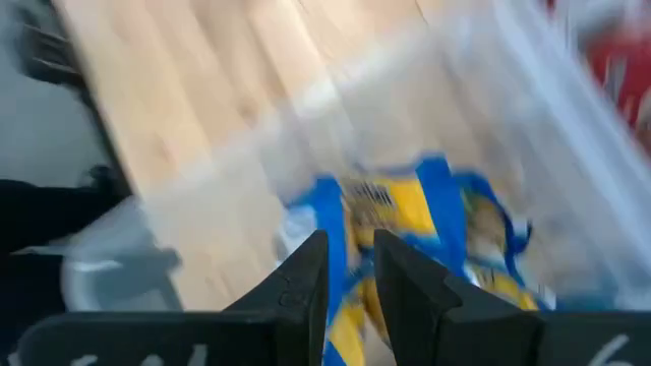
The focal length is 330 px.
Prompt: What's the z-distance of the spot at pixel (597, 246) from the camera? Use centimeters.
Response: ~23.7 centimeters

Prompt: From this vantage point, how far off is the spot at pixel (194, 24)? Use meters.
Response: ~0.321 meters

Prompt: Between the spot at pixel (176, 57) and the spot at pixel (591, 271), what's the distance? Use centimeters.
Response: ~40.2 centimeters

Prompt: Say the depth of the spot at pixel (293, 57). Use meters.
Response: ~0.296 meters

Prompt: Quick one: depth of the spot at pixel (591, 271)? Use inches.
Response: ~9.4 inches

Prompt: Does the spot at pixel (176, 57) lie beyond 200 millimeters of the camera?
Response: yes

